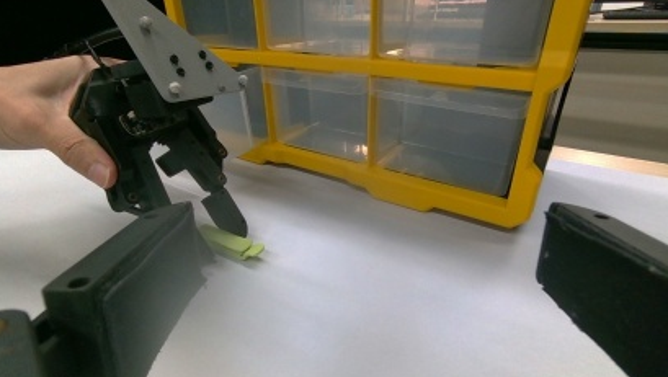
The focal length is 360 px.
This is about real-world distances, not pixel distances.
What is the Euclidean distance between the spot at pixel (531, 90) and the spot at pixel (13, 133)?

12.3 inches

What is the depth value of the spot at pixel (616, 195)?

12.2 inches

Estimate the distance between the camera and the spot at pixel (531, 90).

8.6 inches

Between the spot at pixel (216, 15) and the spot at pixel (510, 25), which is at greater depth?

the spot at pixel (216, 15)

